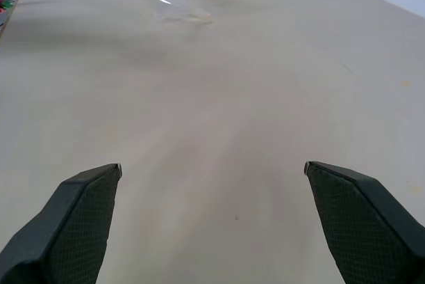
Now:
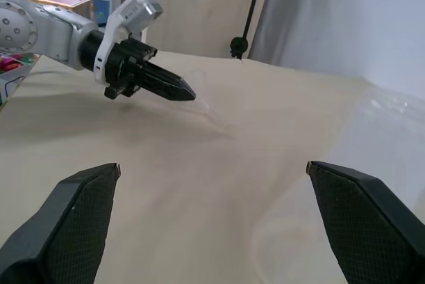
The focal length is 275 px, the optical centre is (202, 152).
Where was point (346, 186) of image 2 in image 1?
on the gripper
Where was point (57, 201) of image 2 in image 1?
on the gripper
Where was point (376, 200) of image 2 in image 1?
on the gripper
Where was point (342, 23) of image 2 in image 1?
out of view
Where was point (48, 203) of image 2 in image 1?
on the gripper
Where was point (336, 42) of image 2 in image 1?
out of view
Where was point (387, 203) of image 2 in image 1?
on the gripper
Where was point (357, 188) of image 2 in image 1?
on the gripper
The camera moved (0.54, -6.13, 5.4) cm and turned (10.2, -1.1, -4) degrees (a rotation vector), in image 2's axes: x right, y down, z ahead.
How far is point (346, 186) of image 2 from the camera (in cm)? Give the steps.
Same point in image 1: it moves with the camera, so can't triangulate
Depth: about 7.7 cm
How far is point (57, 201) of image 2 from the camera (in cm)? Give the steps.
Same point in image 1: it moves with the camera, so can't triangulate
Depth: about 6.6 cm
